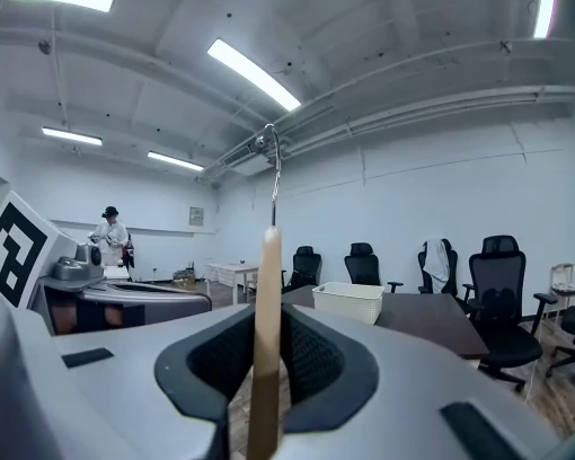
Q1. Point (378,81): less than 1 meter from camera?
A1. No

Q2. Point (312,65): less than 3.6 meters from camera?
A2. Yes

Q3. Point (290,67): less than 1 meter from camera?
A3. No

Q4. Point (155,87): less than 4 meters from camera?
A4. Yes

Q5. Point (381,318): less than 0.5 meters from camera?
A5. No

